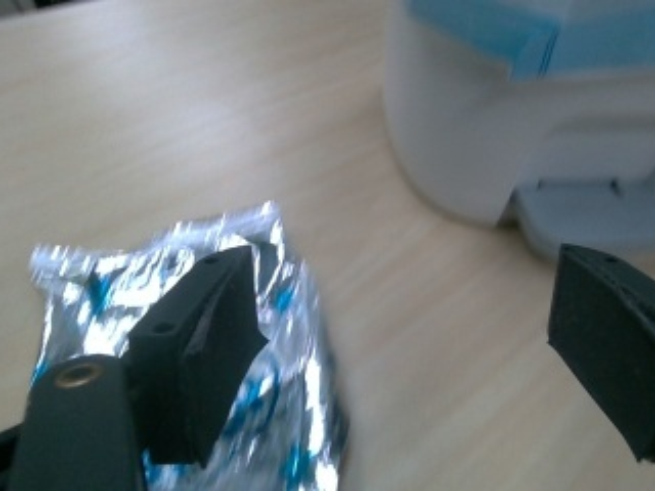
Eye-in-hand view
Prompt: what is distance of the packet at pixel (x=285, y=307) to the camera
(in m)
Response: 0.179 m

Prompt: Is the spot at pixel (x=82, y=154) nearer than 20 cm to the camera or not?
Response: No

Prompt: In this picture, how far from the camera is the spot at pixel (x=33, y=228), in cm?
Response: 23.4 cm

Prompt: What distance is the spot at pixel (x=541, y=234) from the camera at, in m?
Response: 0.189 m

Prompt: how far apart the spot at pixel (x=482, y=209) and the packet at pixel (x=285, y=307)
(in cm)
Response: 11.2 cm

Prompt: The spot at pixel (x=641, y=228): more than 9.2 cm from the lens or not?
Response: Yes

